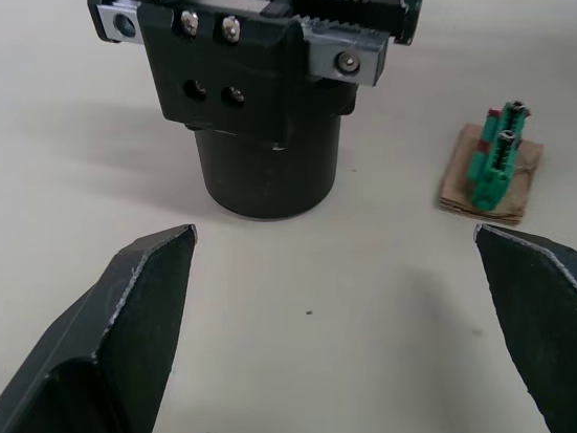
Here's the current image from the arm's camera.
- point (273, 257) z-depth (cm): 12
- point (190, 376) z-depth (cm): 10
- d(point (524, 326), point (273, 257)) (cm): 7
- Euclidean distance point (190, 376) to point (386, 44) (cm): 9
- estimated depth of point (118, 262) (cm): 7
